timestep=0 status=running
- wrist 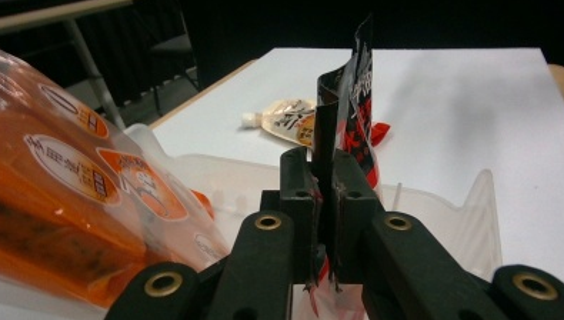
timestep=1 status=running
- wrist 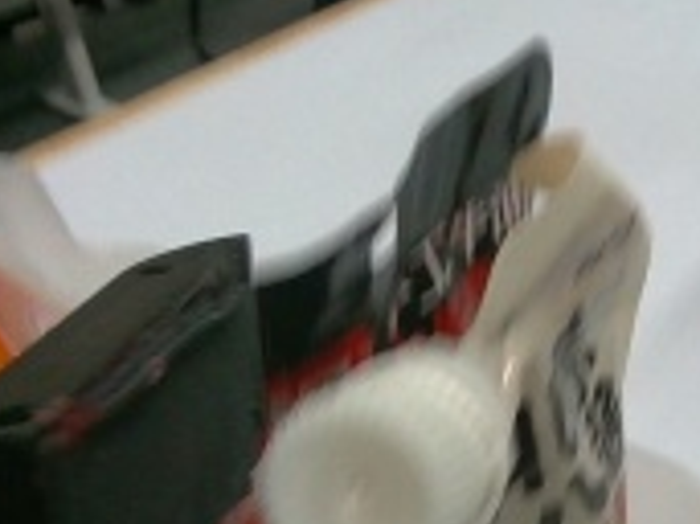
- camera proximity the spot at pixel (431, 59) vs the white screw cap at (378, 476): the white screw cap at (378, 476)
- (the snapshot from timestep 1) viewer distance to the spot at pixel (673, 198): 15.6 in
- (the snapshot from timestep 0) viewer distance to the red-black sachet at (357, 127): 4.8 in
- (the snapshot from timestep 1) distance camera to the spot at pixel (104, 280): 12.4 in
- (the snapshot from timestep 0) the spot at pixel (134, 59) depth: 89.4 in
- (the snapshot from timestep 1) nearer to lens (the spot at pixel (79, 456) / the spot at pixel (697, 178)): the spot at pixel (79, 456)
